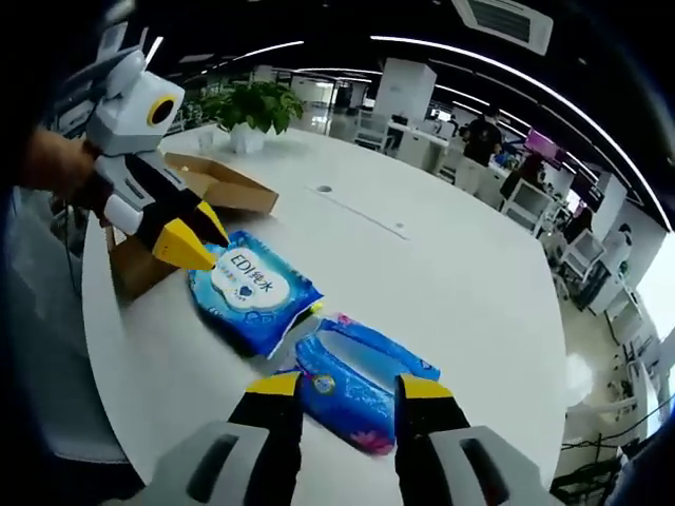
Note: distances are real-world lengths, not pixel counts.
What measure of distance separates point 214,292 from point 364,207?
37.6 cm

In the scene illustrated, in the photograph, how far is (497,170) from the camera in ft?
7.251

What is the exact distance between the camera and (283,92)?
56.9 cm

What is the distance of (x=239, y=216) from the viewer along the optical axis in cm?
39.2

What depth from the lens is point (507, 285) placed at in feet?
1.306

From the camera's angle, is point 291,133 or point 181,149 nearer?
point 181,149

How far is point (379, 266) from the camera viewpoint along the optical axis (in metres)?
0.358

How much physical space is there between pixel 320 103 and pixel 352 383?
664.8cm

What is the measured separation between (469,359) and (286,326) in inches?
9.48

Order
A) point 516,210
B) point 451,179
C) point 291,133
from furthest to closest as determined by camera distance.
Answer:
point 451,179
point 516,210
point 291,133

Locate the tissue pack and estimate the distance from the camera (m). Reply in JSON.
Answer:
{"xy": [353, 385], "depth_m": 0.158}

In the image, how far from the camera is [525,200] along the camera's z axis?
1.677 meters

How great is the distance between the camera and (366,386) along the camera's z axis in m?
0.159

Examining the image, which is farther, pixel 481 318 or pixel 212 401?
pixel 481 318

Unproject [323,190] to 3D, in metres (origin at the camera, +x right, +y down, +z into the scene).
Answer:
(-0.059, -0.200, 0.528)

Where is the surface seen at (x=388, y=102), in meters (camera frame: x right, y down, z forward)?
(1.005, -4.080, 4.231)

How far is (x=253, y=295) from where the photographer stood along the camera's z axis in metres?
0.229

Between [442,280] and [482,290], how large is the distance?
3.67 inches
